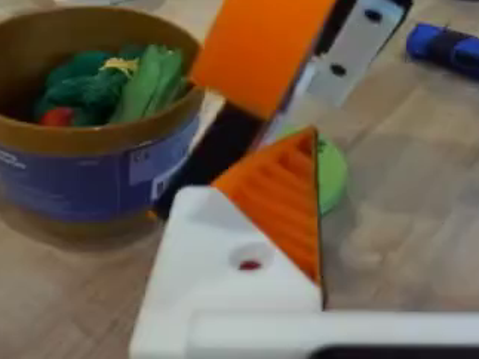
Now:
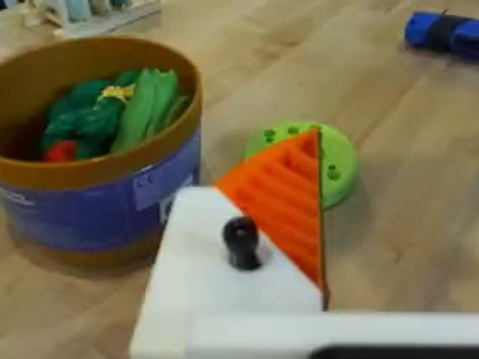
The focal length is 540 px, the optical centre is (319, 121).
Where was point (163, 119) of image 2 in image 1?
[166, 97]
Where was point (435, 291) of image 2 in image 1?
[417, 298]
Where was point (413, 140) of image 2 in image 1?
[405, 147]
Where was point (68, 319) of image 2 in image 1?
[45, 288]
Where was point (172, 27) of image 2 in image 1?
[177, 8]
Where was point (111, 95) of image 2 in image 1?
[114, 67]
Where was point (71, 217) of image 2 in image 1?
[62, 184]
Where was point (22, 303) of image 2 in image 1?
out of view
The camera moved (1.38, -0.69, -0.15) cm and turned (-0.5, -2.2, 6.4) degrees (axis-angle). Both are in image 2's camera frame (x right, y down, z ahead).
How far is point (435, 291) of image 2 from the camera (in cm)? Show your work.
Match in image 1: (417, 298)
Lens distortion: small
With the camera's turn undone = (417, 298) rotated by (0.5, 2.2, -6.4) degrees = (457, 281)
Parallax in x = 457 − 435 = 22 px
Pixels from centre = 457 − 319 = 138 px
Depth = (focal length × move right − pixels from centre × move ahead) ÷ parallax = (540 × 1.38 − 138 × (-0.15)) ÷ 22 = (745.2 − (-20.7)) ÷ 22 = 765.9 ÷ 22 = 34.8 cm
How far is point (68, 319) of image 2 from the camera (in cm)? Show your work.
Match in image 1: (45, 288)
Lens distortion: small
With the camera's turn undone = (45, 288) rotated by (0.5, 2.2, -6.4) degrees = (91, 308)
Parallax in x = 91 − 68 = 23 px
Pixels from centre = 91 − 319 = -228 px
Depth = (focal length × move right − pixels from centre × move ahead) ÷ parallax = (540 × 1.38 − (-228) × (-0.15)) ÷ 23 = (745.2 − 34.2) ÷ 23 = 711 ÷ 23 = 30.9 cm
